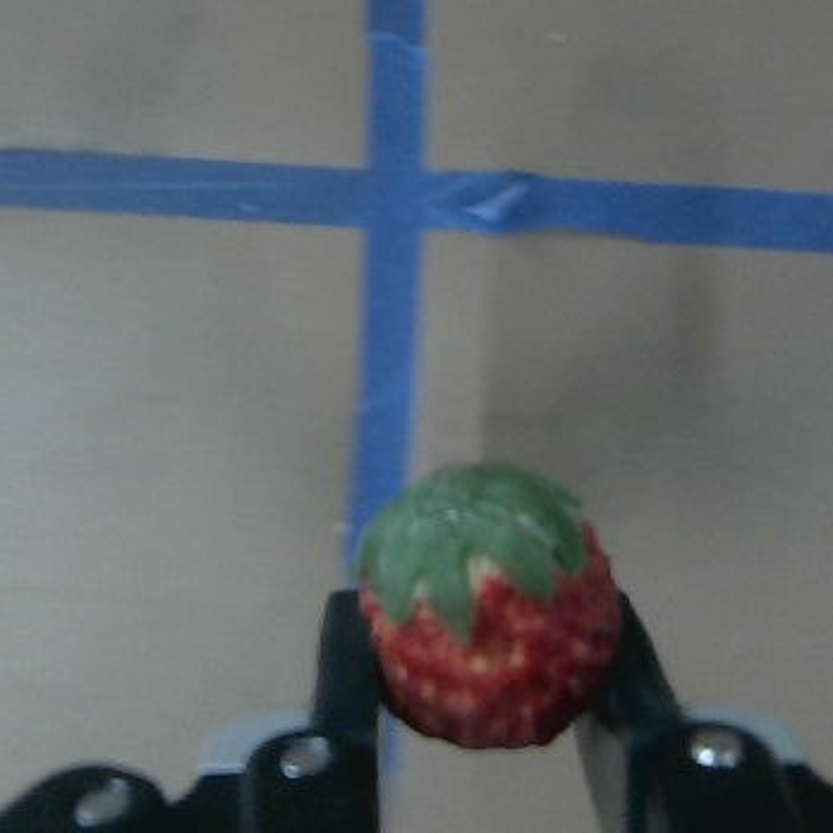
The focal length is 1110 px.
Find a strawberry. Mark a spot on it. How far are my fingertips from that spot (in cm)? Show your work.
Where the fingertips would meet: at (478, 662), depth ≈ 16.0 cm
Strawberry: at (489, 594), depth ≈ 13.5 cm
Ahead = object depth − fingertip depth = 13.5 − 16.0 = -2.5 cm
Right of the fingertips ≈ -0.1 cm
Down from the fingertips ≈ -1.7 cm
Straight-line distance = √(ahead² + right² + down²) = √((-2.5)² + (-0.1)² + (-1.7)²) = 3.0 cm
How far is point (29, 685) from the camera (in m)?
0.199
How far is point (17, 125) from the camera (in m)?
0.187
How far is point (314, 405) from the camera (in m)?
0.192
